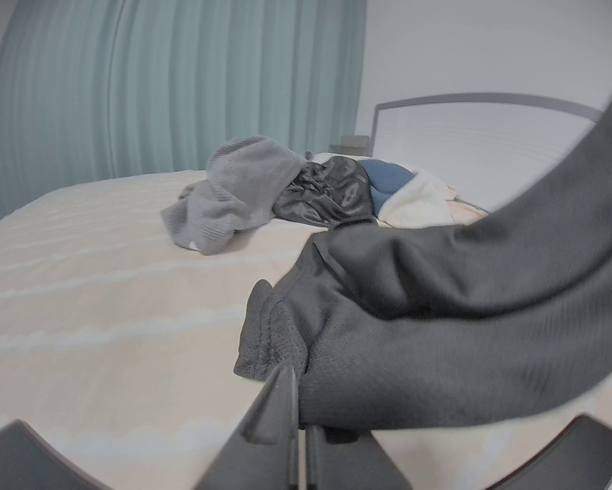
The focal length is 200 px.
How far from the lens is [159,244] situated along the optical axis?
0.21 meters

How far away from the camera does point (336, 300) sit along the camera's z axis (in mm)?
135

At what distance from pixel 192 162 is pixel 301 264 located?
4.436 ft

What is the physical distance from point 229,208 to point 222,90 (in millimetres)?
1321

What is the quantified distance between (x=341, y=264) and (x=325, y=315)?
0.153 ft

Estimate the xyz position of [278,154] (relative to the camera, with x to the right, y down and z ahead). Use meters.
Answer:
(-0.042, -0.138, 0.298)

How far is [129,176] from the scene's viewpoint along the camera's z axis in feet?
3.47

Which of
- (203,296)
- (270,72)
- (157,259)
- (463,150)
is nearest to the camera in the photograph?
(203,296)

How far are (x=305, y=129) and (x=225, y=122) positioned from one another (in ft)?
1.82

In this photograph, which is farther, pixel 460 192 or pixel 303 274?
pixel 460 192

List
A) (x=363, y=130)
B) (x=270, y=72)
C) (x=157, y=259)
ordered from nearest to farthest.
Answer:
(x=157, y=259), (x=270, y=72), (x=363, y=130)

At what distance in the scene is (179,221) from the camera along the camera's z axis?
0.23 m

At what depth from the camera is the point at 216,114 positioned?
1098 mm

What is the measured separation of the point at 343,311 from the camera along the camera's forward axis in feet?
0.41

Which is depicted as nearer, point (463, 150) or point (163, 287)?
point (163, 287)

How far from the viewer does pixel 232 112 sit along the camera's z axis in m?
1.12

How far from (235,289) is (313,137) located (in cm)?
152.6

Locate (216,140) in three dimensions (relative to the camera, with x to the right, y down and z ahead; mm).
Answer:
(-570, -676, 1170)

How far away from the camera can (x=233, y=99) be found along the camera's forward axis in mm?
1090

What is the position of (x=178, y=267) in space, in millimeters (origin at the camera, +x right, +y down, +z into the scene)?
(-124, 20, 177)

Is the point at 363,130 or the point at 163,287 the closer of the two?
the point at 163,287

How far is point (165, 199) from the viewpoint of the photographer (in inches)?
15.29

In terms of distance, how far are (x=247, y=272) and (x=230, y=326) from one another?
67 mm
